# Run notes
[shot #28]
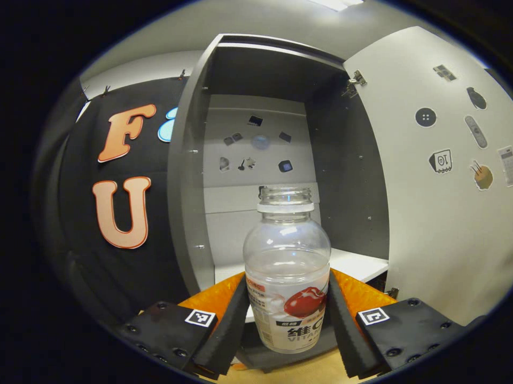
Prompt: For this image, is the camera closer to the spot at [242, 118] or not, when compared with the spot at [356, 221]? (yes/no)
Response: no

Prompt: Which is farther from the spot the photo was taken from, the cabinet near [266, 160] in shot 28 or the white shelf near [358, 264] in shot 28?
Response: the cabinet

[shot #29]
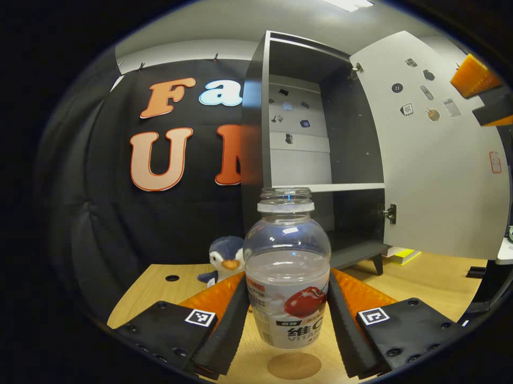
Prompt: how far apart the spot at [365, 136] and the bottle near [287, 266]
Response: 0.536 metres

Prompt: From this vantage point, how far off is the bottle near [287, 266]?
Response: 0.093 metres

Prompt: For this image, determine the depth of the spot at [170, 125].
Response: 0.667 metres

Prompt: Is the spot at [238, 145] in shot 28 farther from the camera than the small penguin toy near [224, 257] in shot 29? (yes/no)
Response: yes

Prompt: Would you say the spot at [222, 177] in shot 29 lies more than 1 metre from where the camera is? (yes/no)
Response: no

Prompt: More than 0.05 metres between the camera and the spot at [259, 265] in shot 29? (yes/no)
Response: yes

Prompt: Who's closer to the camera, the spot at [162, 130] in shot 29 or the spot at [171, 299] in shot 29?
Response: the spot at [171, 299] in shot 29

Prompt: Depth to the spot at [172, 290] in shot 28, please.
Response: 0.504 metres

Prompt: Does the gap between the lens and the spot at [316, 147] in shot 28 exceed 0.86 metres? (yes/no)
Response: no

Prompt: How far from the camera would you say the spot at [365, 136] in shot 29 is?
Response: 0.436 metres

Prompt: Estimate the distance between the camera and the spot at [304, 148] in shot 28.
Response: 0.541 metres

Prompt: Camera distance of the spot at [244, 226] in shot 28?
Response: 0.456 metres

